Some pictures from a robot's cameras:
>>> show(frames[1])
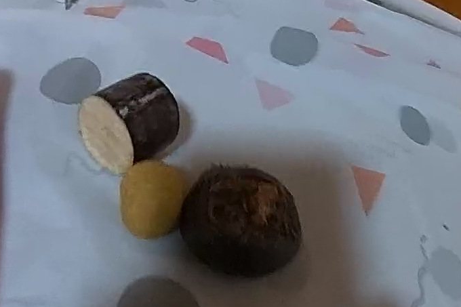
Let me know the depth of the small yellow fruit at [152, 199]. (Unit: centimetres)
approximately 14.4 centimetres
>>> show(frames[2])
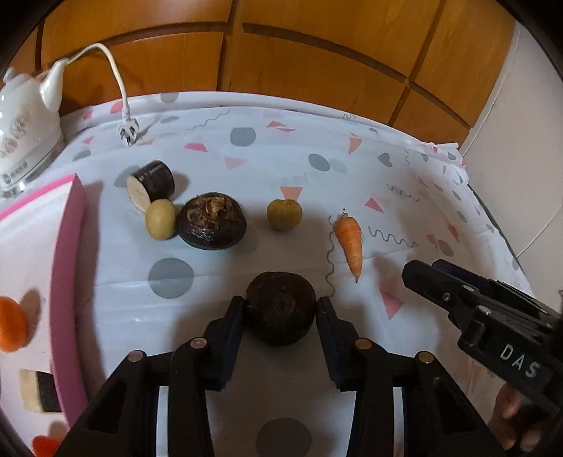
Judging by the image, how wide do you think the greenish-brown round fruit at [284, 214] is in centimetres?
approximately 2.8 centimetres
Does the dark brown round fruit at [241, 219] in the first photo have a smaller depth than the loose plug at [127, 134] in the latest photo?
yep
